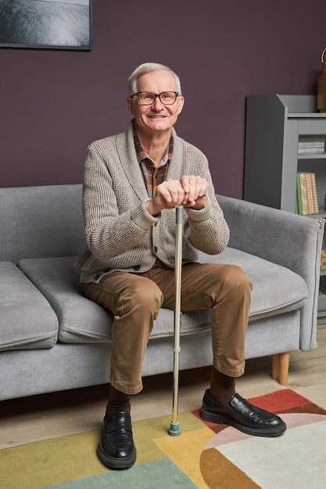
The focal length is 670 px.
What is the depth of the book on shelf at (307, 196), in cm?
320.3
